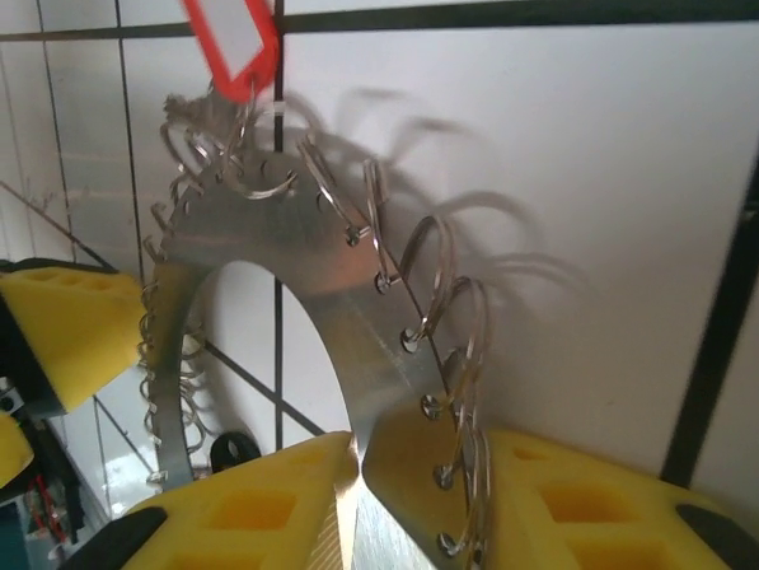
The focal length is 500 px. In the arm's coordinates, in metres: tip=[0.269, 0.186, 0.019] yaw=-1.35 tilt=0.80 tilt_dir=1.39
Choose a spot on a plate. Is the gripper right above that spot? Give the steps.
Plate: at (382, 328)
Going straight down, the gripper lands at: (417, 455)
Gap right in the image ≈ -0.009 m
Gap up in the image ≈ 0.023 m
Image right, in the arm's axes = (cos(yaw), sin(yaw)) = (cos(-1.35), sin(-1.35)) = (0.219, -0.976)
Image up, in the arm's axes = (-sin(yaw), cos(yaw)) = (0.976, 0.219)
Move = gap right * image right + gap up * image up = -0.009 * (0.219, -0.976) + 0.023 * (0.976, 0.219) = (0.020, 0.014) m
Target = tip + move = (0.269, 0.186) + (0.020, 0.014) = (0.289, 0.200) m
Distance to move = sqrt(0.020^2 + 0.014^2) = 0.024 m
Lined up (within 0.02 m)? 0.024 >= 0.02, so no
